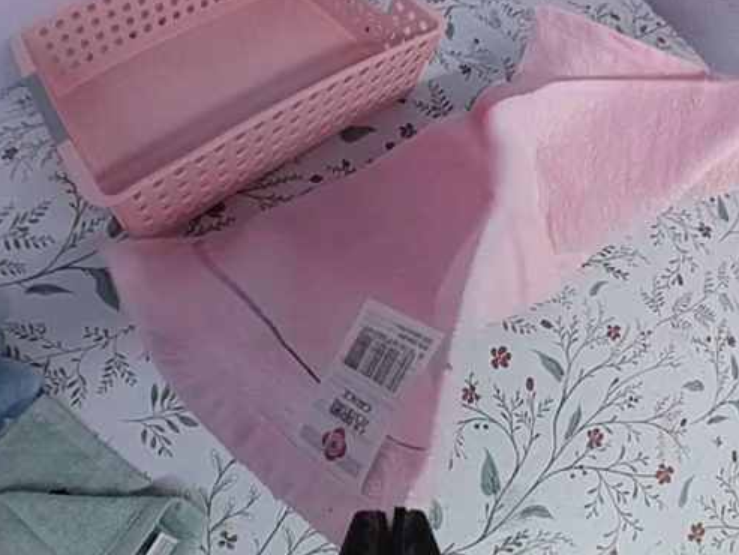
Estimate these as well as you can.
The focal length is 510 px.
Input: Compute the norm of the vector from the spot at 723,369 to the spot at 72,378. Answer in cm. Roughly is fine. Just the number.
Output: 52
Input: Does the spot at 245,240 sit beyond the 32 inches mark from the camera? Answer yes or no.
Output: no
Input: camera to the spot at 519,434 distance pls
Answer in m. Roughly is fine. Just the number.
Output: 0.33
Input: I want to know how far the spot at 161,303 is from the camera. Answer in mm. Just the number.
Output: 312
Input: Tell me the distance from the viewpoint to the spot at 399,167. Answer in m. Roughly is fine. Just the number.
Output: 0.37
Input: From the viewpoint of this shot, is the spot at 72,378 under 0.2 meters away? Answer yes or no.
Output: no
